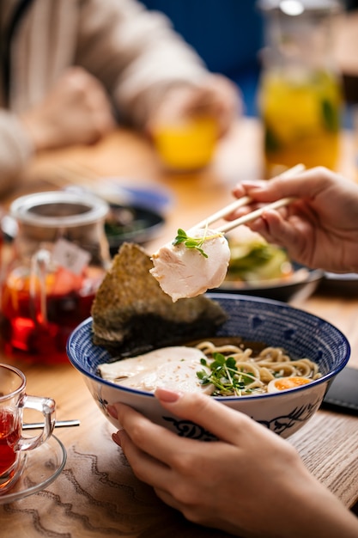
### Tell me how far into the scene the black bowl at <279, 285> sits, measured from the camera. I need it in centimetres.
102.1 centimetres.

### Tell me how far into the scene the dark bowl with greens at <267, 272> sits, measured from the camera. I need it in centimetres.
109.2 centimetres.

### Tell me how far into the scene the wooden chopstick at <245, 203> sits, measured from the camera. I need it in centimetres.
93.8 centimetres.

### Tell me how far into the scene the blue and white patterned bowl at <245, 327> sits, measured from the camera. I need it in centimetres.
92.0 centimetres.

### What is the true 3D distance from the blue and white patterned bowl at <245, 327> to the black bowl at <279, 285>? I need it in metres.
0.112 metres.

